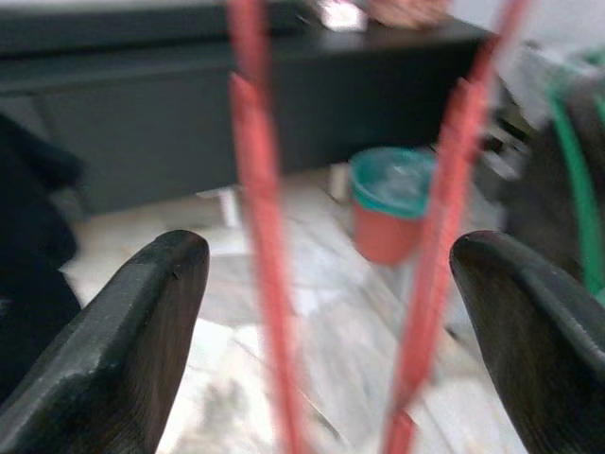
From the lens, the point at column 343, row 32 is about 1001 mm away.
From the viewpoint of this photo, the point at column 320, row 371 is 892 mm away.
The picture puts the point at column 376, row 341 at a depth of 948 mm.
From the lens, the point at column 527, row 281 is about 69 mm away.
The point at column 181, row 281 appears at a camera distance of 79 mm.
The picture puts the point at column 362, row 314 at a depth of 1004 mm.
